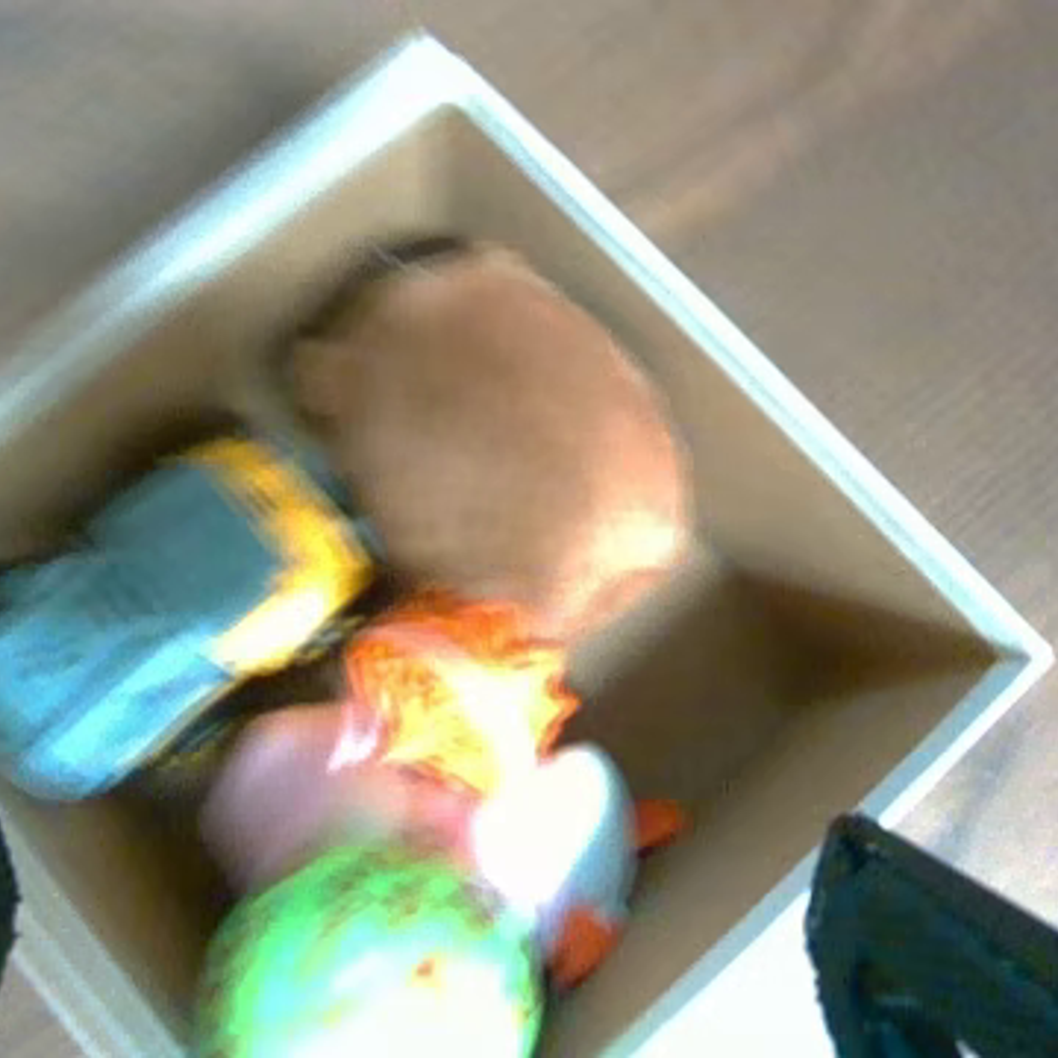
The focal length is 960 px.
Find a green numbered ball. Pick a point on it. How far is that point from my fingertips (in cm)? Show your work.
Where the fingertips would meet: pixel (384, 867), depth ~ 9.5 cm
Green numbered ball: pixel (365, 959), depth ~ 18.3 cm
Ahead = object depth - fingertip depth = 18.3 - 9.5 = 8.8 cm
Right of the fingertips ~ -0.5 cm
Down from the fingertips ~ 4.9 cm
Straight-line distance = sqrt(ahead**2 + right**2 + down**2) = sqrt(8.8**2 + (-0.5)**2 + 4.9**2) = 10.1 cm
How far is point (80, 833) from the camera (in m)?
0.224
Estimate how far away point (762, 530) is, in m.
0.252
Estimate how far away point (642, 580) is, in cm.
23.2
